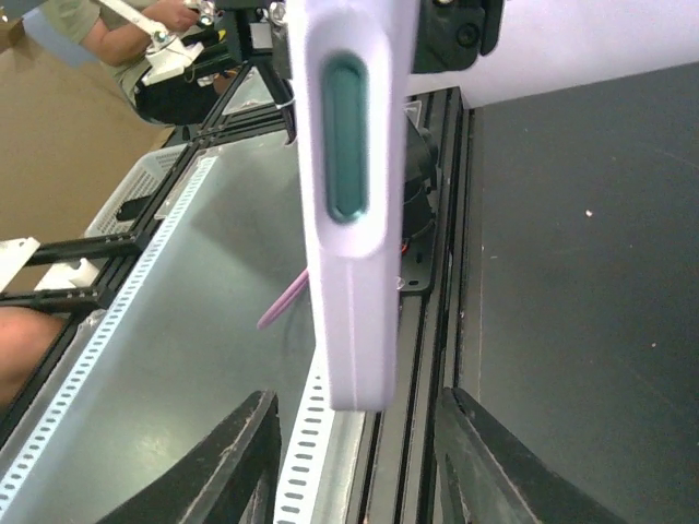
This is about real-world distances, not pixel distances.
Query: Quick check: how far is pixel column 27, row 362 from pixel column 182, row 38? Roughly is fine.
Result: 1.08 m
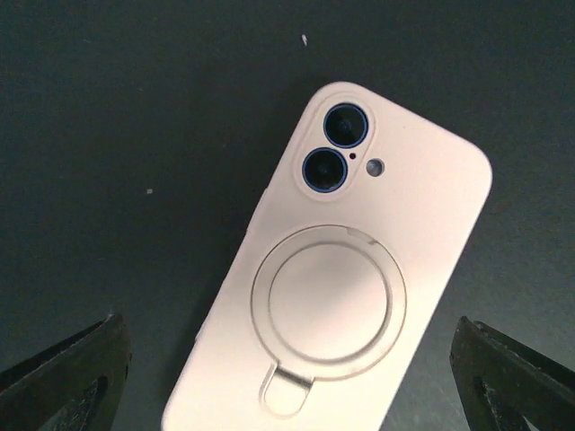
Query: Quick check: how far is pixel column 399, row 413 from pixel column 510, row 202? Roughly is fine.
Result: 0.09 m
